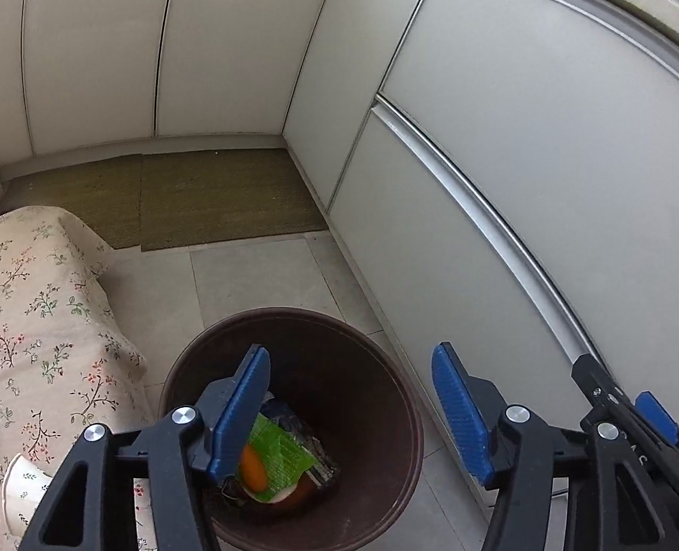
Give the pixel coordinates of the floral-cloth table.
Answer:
(13, 317)

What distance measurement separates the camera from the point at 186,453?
0.06 metres

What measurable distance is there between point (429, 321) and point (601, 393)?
0.42 meters

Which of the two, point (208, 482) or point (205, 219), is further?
point (205, 219)

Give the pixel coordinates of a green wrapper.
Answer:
(283, 449)

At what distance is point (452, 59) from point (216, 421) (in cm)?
51.8

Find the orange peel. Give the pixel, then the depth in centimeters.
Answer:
[254, 468], 38.7 centimeters

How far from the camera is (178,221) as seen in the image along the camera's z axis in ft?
2.43

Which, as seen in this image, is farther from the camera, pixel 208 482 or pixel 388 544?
pixel 388 544

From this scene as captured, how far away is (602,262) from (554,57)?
0.25m

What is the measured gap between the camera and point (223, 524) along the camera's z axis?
0.21m

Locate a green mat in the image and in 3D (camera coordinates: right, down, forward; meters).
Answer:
(172, 195), at (-0.454, -0.214, 0.785)

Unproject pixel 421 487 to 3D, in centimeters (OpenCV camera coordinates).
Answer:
(15.4, 41.2, 52.4)

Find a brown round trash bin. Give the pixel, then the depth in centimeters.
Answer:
(384, 359), 34.7 centimeters

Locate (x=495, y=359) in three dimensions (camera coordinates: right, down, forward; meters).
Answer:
(0.220, 0.120, 0.417)

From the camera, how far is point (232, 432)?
3.05 inches

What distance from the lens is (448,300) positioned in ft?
1.59

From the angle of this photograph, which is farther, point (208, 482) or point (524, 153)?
point (524, 153)

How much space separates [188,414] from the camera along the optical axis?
0.246 ft

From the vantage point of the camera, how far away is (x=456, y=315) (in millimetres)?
474

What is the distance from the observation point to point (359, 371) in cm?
37.5

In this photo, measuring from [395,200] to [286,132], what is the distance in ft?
1.86

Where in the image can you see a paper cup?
(23, 481)
